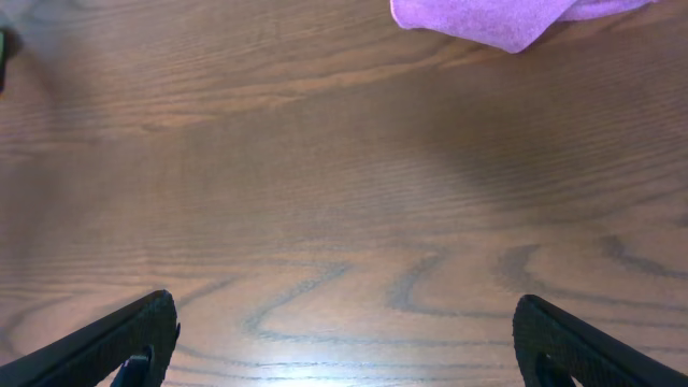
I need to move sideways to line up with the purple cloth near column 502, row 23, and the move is 0.134m to the right.
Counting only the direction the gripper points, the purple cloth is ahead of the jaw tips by 0.251m.
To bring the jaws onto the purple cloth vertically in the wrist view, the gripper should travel 0.080m up.
